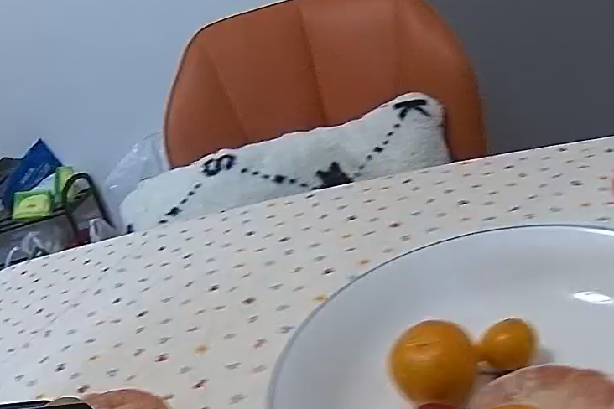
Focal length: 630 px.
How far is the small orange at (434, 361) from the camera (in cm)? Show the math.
Physical size ≈ 3.7 cm
Endpoints: (389, 359), (476, 364)
Size in pixels = √((476 − 389)² + (364 − 359)²) = 87 px
Depth = focal length × physical size / size in pixels = 630 × 3.7 / 87 = 26.8 cm
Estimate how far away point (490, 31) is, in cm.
168.8
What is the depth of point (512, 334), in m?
0.267
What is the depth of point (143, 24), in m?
1.797
